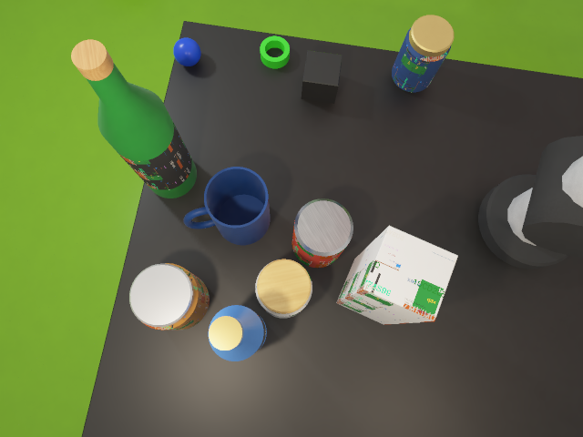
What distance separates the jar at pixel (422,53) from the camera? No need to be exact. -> 62 cm
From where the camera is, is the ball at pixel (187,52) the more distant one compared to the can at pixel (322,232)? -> yes
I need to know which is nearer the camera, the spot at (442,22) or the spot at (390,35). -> the spot at (442,22)
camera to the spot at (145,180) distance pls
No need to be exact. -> 60 cm
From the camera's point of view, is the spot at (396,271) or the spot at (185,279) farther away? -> the spot at (185,279)
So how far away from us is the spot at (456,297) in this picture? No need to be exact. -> 64 cm
